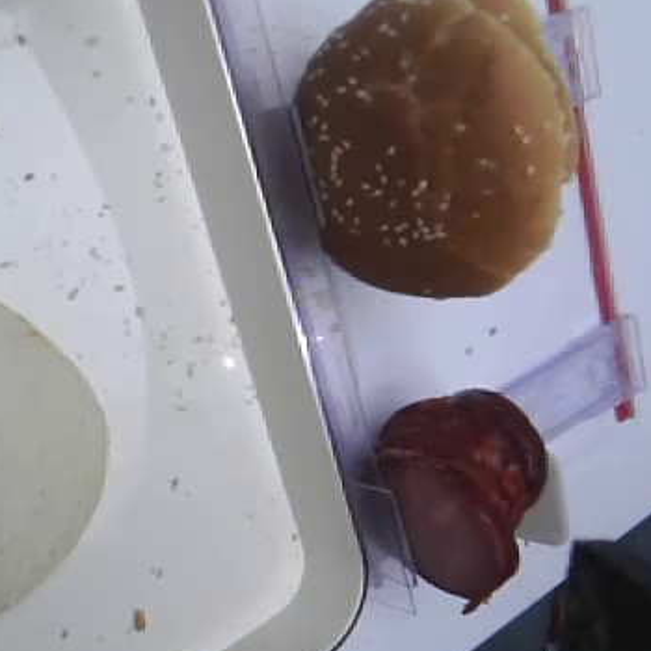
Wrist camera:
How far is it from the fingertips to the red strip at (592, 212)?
Roughly 34 centimetres.
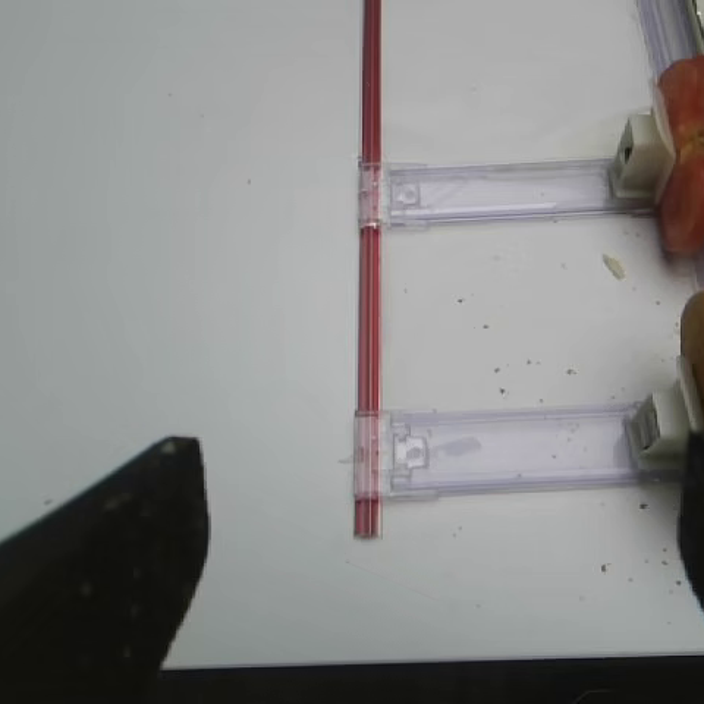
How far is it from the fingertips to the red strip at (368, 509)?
Roughly 20 centimetres.
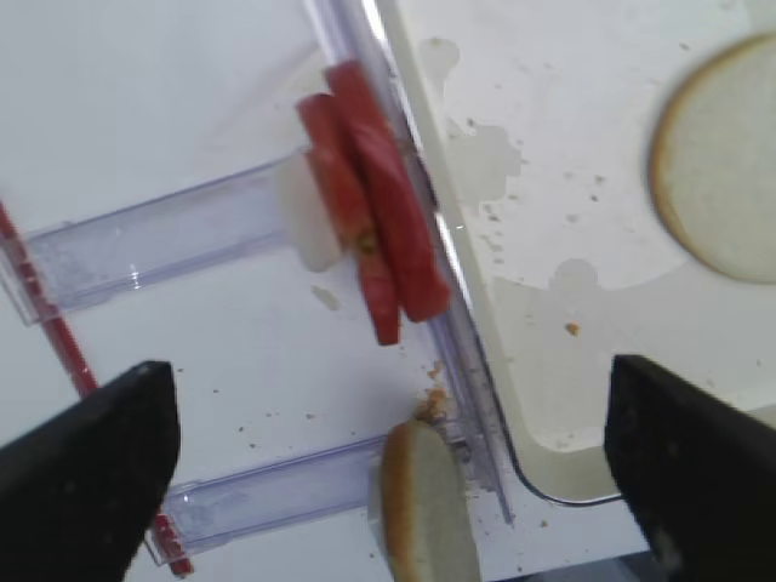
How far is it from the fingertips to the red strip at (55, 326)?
Roughly 22 centimetres.
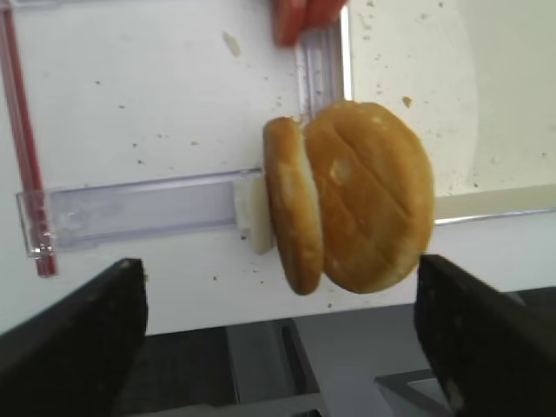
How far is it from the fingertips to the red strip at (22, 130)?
Roughly 20 centimetres.
